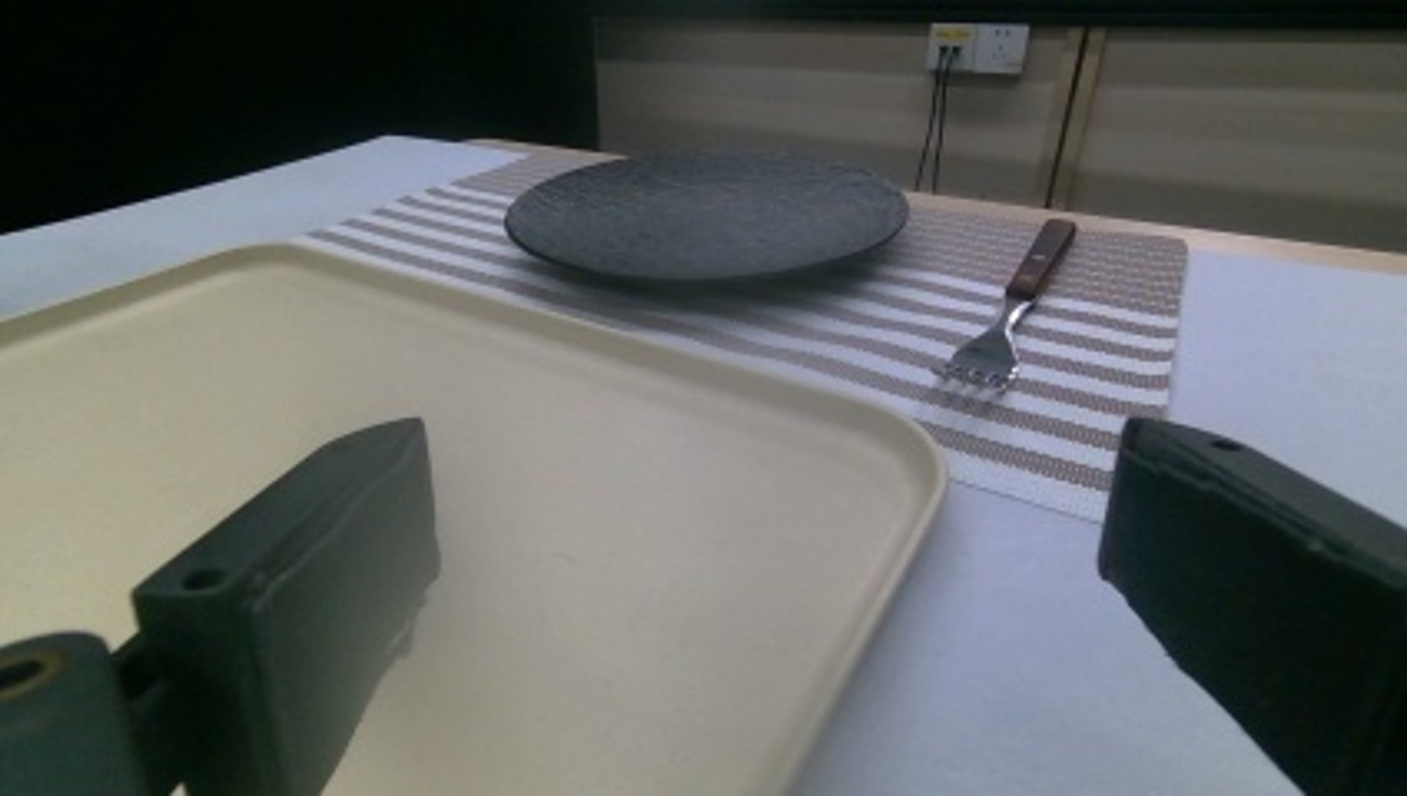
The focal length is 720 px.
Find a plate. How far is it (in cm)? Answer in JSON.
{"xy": [675, 217], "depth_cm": 40.6}
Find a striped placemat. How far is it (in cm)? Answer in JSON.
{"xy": [851, 326], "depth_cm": 30.0}
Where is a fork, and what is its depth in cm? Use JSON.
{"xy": [983, 366], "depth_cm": 26.8}
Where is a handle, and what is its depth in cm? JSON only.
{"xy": [1056, 233], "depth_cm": 35.6}
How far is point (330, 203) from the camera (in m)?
0.479
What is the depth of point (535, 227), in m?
0.371
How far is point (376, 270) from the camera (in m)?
0.344
